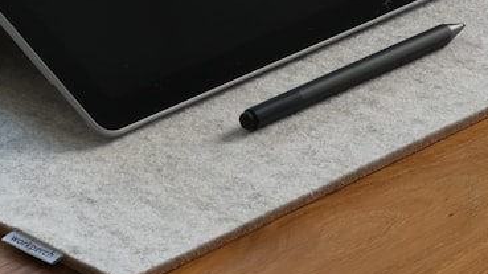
The width across the black stylus pen works out to 1 cm.
Measured point to point, the gray felt desk mat located at (x=200, y=150) and the black stylus pen located at (x=347, y=77) are 9 cm apart.
The black stylus pen is at a depth of 137 cm.
The depth of the gray felt desk mat is 132 cm.
